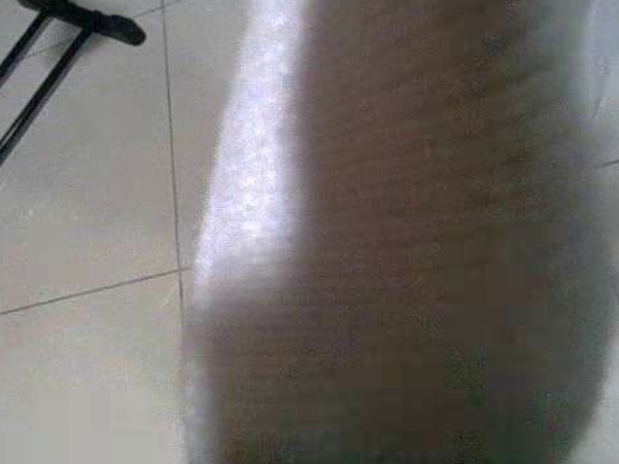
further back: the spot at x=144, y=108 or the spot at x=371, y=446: The spot at x=144, y=108.
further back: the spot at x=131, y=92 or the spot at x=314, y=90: The spot at x=131, y=92.
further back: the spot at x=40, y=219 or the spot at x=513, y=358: The spot at x=40, y=219.
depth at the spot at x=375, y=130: 0.087 meters.
